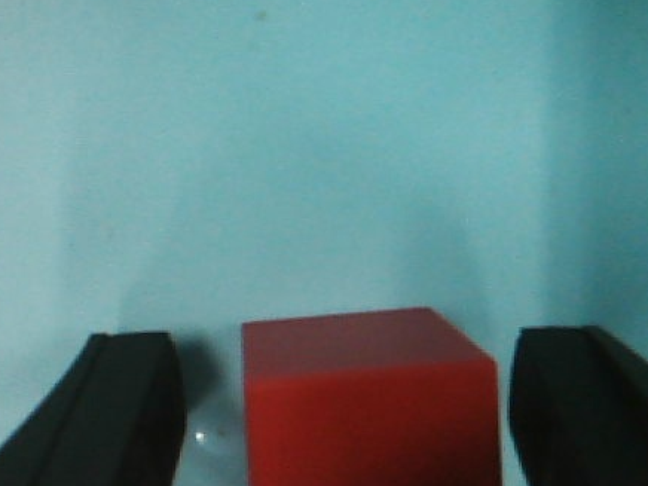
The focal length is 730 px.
camera to the point at (302, 66) distance pls
(a) 66 cm
(b) 31 cm
(c) 14 cm
-> (c)
Can you tell how far the pale blue tub seen at (309, 73) is from the camera?
(a) 14 cm
(b) 21 cm
-> (a)
Taking 7.5 cm as the threshold, is the red cube seen at (375, 446) beyond it from the camera?
(a) Yes
(b) No
-> (a)
How far away does the point at (373, 0) sit from the point where this was shot?
(a) 5 cm
(b) 9 cm
(c) 14 cm
-> (c)
Which one is deeper in the image, the point at (314, 266) or the point at (34, 415)?
(a) the point at (314, 266)
(b) the point at (34, 415)
-> (a)
Say how far the red cube seen at (375, 446) is from the pale blue tub seen at (309, 73).
(a) 13 cm
(b) 24 cm
(c) 4 cm
(d) 7 cm
-> (d)
How far away from the viewer does the point at (51, 40) sit?
(a) 7 cm
(b) 3 cm
(c) 2 cm
(d) 14 cm
-> (d)
How far is the point at (336, 57) from where the picture was taken?
(a) 14 cm
(b) 20 cm
-> (a)
